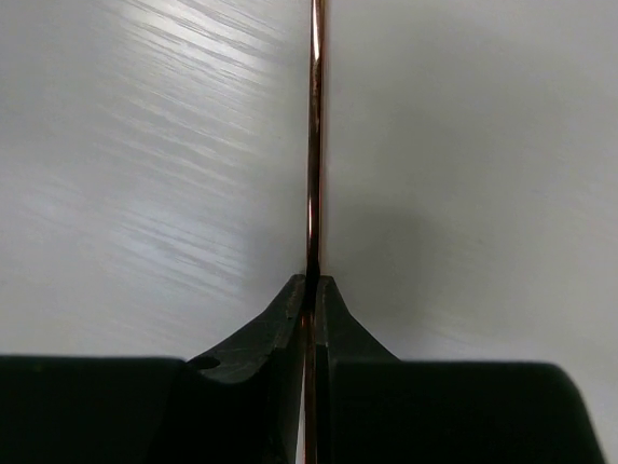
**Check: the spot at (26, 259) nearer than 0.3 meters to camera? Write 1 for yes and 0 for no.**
1

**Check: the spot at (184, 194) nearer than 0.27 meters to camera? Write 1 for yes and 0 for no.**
1

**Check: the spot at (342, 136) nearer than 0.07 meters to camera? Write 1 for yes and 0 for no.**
0

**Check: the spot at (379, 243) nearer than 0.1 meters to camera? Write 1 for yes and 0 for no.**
0

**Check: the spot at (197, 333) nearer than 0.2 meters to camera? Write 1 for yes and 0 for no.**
1

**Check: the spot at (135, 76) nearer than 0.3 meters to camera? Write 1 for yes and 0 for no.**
1

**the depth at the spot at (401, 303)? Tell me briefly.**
Along the camera's viewing axis, the spot at (401, 303) is 0.153 meters out.

